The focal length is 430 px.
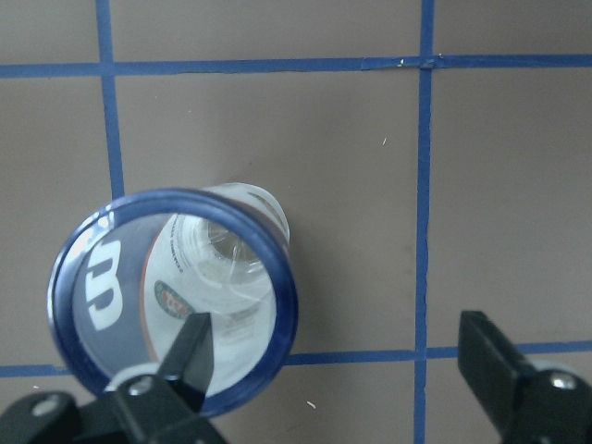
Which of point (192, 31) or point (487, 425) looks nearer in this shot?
point (192, 31)

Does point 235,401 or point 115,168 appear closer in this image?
point 235,401

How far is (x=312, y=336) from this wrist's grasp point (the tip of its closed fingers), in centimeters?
20.4

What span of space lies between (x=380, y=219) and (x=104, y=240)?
9.24 inches

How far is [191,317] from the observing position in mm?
144

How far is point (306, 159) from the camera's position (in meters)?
0.34

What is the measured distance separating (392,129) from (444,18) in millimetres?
91

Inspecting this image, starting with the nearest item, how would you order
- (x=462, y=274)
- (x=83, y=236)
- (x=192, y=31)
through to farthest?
(x=83, y=236), (x=192, y=31), (x=462, y=274)

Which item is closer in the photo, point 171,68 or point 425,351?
point 171,68

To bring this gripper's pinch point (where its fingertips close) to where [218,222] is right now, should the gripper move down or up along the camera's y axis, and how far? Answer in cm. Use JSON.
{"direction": "up", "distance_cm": 3.8}

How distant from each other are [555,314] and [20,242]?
43.6 centimetres

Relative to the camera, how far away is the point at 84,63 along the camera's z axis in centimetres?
32.1

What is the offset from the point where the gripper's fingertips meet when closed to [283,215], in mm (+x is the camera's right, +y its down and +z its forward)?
(-27, -42, 181)

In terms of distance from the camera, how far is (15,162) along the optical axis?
1.077 feet

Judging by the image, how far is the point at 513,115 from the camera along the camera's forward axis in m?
0.34

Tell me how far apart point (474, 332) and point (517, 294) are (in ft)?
0.84

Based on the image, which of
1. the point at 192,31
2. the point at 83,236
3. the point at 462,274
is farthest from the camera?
the point at 462,274

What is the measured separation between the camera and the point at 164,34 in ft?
1.05

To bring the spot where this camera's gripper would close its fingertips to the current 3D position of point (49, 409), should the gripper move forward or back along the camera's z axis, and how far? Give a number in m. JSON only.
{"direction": "back", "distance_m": 0.065}

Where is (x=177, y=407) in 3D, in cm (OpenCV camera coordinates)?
(-2.7, 4.1, 9.4)

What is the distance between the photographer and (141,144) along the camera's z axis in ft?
1.08

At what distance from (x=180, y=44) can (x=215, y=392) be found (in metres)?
0.27

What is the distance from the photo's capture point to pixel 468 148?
1.122ft

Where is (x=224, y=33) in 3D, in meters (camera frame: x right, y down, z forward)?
(-0.059, -0.139, 0.323)

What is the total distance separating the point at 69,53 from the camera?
320 mm

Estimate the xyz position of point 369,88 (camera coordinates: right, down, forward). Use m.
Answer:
(0.051, -0.101, 0.333)

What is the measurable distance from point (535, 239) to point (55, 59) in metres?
0.40
